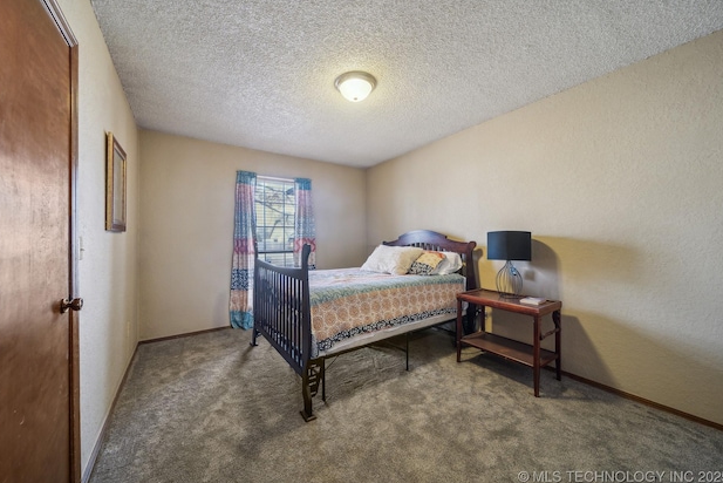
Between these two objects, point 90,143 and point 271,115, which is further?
point 271,115

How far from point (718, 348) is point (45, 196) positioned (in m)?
3.58

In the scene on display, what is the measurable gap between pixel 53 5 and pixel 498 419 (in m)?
3.02

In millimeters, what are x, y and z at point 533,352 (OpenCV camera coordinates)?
(1354, 873, 2201)

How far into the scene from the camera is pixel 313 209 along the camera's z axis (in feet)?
14.3

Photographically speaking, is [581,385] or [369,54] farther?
[581,385]

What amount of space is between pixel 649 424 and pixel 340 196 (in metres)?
4.09

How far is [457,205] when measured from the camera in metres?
3.40

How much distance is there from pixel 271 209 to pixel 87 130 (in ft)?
8.67

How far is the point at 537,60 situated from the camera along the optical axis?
2022 mm

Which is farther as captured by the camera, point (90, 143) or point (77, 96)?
point (90, 143)

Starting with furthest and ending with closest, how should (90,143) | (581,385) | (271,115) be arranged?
(271,115), (581,385), (90,143)

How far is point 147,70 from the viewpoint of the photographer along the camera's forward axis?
6.78 feet

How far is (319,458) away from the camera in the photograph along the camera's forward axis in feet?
4.97

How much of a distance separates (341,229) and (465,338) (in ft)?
8.63

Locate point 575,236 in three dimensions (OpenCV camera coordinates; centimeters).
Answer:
(184, -5, 240)

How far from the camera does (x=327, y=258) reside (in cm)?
450

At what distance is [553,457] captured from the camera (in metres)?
1.54

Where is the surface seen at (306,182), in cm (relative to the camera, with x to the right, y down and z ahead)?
(-85, -91, 421)

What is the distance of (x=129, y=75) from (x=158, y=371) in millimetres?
2493

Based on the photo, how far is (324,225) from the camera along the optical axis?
14.7 feet

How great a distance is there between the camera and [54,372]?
101 cm

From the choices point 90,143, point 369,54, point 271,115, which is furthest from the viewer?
point 271,115
